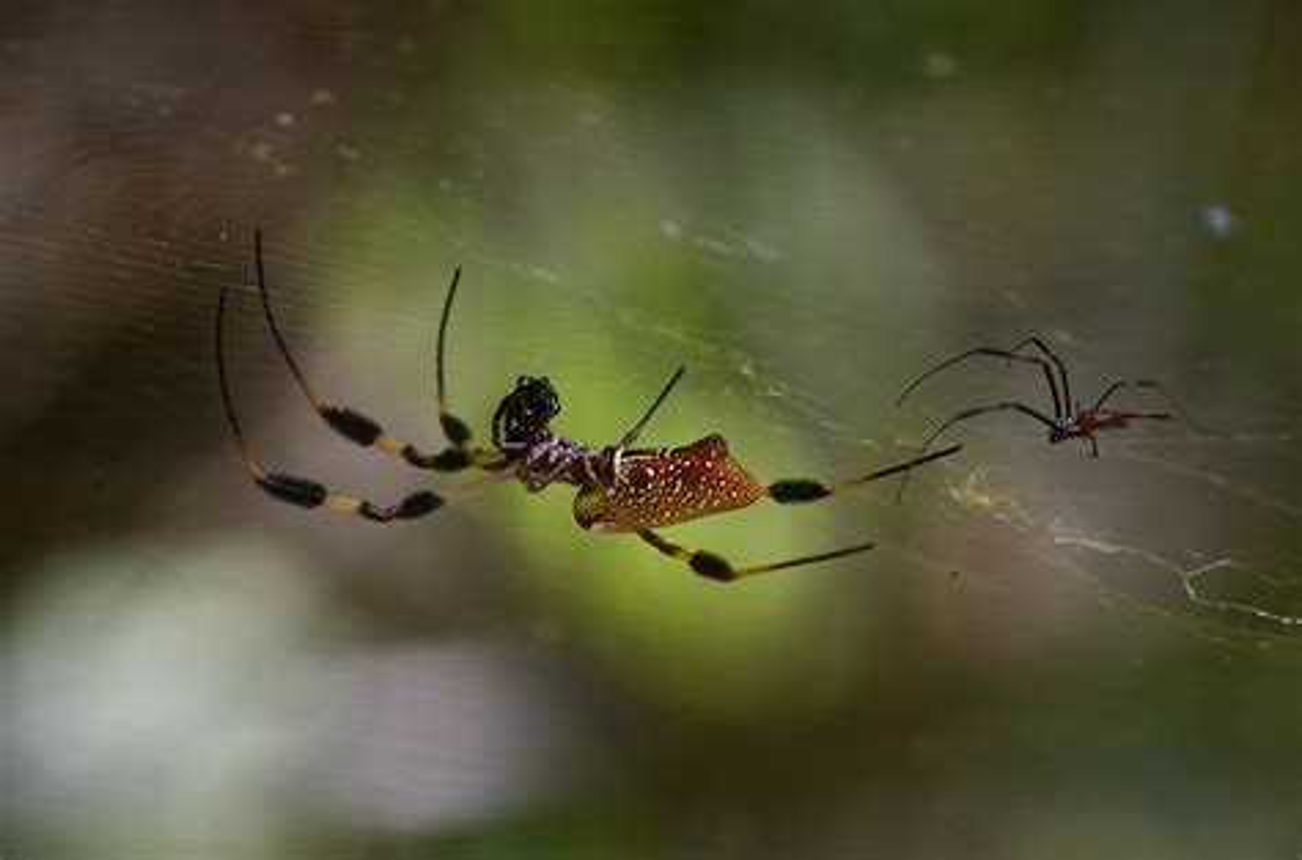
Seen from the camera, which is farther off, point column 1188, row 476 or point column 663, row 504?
Between point column 1188, row 476 and point column 663, row 504, the more distant from the lens is point column 1188, row 476.
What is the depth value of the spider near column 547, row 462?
The camera sees the spider near column 547, row 462 at a depth of 327 mm.
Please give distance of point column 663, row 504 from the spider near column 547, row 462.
The vector from point column 663, row 504 to the spider near column 547, row 462 has a length of 22 mm.
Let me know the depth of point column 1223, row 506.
Measured from the camera, point column 1223, row 506 is 360 mm away.
